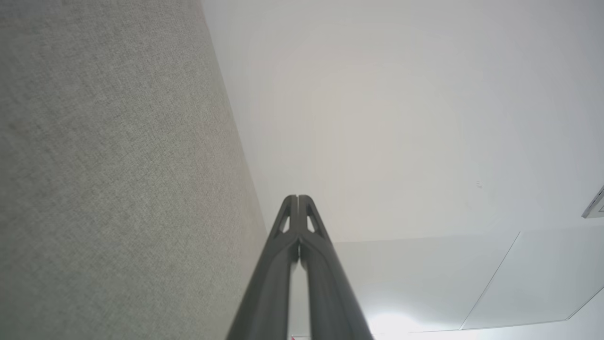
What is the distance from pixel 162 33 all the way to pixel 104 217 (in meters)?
0.176

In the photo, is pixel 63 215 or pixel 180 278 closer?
pixel 63 215

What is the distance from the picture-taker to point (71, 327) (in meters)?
0.126

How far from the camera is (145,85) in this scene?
0.632ft

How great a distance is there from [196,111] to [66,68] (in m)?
0.130

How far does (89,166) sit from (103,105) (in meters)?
0.043

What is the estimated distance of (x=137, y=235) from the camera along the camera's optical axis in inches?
6.81

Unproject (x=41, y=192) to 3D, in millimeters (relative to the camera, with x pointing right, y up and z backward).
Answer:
(-138, -15, -119)

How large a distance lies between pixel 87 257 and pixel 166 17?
8.91 inches

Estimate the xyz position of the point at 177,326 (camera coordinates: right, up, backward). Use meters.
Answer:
(-0.109, -0.144, -0.203)

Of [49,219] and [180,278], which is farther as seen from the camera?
[180,278]

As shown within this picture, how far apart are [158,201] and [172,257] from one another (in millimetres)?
52

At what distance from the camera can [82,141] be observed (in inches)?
5.54

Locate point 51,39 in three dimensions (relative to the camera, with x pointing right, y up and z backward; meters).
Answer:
(-0.143, 0.072, -0.126)

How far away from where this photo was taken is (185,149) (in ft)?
0.769

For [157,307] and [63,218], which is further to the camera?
[157,307]

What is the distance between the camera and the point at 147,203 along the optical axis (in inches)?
7.24

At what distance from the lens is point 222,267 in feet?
0.940

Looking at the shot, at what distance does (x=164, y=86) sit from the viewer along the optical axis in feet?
0.704

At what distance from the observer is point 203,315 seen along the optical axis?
0.788 ft

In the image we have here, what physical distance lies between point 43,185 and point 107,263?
2.47 inches
